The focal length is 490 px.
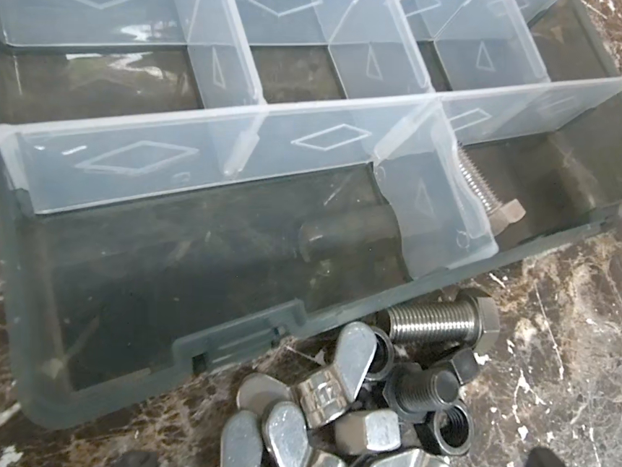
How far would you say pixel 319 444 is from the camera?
7.42 inches

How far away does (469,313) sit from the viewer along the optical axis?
211mm

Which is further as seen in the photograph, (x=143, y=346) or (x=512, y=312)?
(x=512, y=312)

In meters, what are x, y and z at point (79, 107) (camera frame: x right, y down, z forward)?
(-0.089, -0.046, 0.192)

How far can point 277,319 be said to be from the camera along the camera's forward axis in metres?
0.143

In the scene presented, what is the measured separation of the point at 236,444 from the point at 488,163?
0.190 meters

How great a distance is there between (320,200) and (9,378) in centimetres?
12.8

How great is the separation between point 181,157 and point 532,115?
0.185 m

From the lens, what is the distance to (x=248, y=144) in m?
0.173

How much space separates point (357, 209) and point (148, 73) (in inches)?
4.18

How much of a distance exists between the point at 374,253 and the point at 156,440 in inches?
4.37

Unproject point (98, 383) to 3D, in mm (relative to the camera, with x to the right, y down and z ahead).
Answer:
(-70, 46, 168)

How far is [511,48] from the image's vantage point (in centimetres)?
23.2

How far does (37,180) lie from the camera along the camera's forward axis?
14.8 centimetres

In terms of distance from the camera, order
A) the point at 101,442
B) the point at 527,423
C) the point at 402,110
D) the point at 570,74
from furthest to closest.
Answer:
the point at 570,74 > the point at 527,423 > the point at 402,110 > the point at 101,442

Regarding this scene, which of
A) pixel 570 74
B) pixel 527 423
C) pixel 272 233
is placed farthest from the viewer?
pixel 570 74

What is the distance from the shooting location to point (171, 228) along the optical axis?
0.629ft

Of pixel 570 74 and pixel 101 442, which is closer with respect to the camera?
pixel 101 442

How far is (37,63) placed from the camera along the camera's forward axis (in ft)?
0.624

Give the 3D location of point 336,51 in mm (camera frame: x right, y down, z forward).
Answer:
(13, -86, 242)

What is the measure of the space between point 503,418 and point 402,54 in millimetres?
159

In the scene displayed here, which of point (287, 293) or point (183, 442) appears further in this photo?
point (287, 293)

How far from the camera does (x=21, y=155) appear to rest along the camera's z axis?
13.3 centimetres
